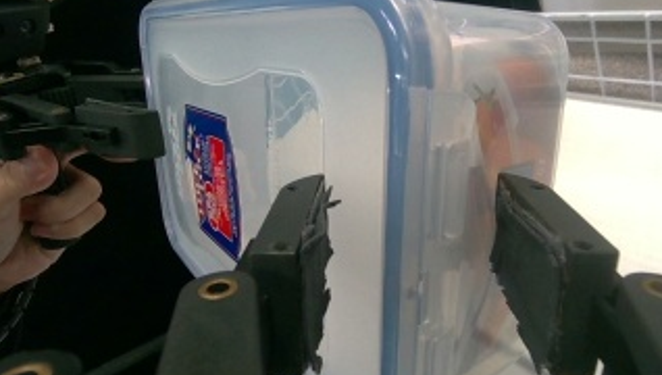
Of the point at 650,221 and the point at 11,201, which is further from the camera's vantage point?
the point at 650,221

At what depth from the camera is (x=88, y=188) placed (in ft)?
1.002

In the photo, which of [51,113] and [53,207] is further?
[53,207]

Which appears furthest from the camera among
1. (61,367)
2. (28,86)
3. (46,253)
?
(46,253)

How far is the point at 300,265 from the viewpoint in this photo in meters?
0.075

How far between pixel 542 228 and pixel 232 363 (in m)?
0.056

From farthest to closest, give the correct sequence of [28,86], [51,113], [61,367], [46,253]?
[46,253] → [28,86] → [51,113] → [61,367]

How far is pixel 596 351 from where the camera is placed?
0.227 ft

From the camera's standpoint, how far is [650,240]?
36.8 cm

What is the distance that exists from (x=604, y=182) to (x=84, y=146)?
448 mm

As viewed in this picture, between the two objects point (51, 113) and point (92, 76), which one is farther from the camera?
point (92, 76)

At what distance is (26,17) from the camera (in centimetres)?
26.1

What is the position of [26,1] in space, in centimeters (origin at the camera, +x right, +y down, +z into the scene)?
(-16.8, -10.3, 26.5)

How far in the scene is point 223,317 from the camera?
6.4 centimetres

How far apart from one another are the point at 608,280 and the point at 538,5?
2033mm

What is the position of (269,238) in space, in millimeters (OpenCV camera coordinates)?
(-10, 9, 80)

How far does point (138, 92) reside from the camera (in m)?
0.276

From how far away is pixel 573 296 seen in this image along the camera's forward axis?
7.0 cm

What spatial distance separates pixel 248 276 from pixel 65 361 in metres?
0.026

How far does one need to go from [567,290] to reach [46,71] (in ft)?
0.966

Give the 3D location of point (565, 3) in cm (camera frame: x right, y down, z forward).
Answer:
(91.5, -72.0, 167.7)

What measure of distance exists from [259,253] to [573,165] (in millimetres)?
484

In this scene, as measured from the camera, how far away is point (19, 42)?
263 millimetres
